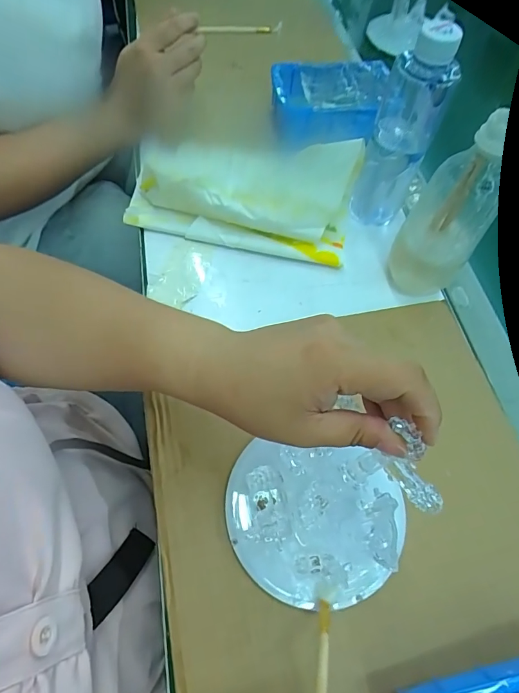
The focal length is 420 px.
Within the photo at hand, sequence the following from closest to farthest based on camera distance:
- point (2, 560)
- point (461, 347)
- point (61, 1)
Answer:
point (2, 560) < point (461, 347) < point (61, 1)

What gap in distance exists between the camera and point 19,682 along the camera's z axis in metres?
0.170

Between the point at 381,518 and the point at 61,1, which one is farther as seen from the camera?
the point at 61,1

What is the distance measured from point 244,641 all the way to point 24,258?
11.80 inches

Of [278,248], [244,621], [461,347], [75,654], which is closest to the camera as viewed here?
[75,654]

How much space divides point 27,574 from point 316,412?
0.508 ft

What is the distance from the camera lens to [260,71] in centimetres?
59.7

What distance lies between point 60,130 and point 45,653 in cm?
48.6

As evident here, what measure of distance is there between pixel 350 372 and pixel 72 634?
0.187 m

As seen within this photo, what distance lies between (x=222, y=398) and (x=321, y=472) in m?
0.119

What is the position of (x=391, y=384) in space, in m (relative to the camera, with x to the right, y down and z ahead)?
(0.061, 0.018, 0.190)

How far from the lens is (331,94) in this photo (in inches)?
19.97

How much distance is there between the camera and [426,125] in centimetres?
38.9

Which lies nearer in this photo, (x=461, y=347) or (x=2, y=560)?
(x=2, y=560)

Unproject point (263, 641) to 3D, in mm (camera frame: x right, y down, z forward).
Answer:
(3, 193, 267)

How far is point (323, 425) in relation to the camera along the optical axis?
0.709ft

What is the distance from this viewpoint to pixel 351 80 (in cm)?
50.3

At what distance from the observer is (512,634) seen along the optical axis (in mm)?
277

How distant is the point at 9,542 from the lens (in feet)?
0.605

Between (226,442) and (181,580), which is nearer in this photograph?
(181,580)

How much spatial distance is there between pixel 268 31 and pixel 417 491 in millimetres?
535

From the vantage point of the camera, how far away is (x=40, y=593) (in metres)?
0.192

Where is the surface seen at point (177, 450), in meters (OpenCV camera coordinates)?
(-0.065, 0.082, 0.327)
